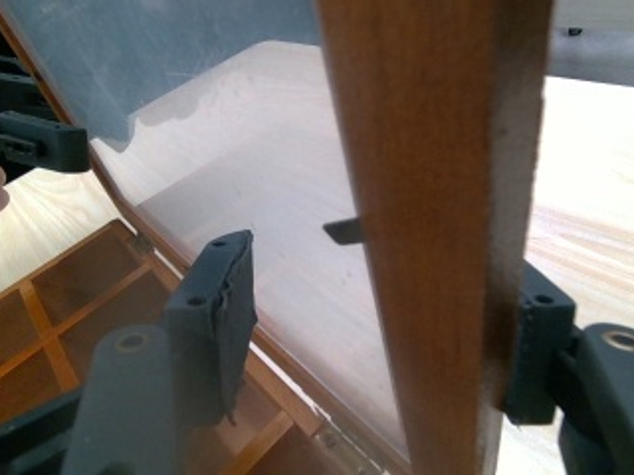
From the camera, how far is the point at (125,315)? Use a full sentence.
In camera coordinates, the point at (125,315) has a depth of 23.4 centimetres.
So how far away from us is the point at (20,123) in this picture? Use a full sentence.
Relative to the camera, the point at (20,123) sits at a depth of 19.9 centimetres.
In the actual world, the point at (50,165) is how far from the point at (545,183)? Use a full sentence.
A string stretched from the point at (50,165) to the point at (545,183) would measure 29.1 centimetres.
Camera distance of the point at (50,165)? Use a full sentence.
The point at (50,165) is at a depth of 20.7 centimetres.
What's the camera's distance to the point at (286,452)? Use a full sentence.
Along the camera's viewing axis, the point at (286,452) is 15.8 centimetres out.
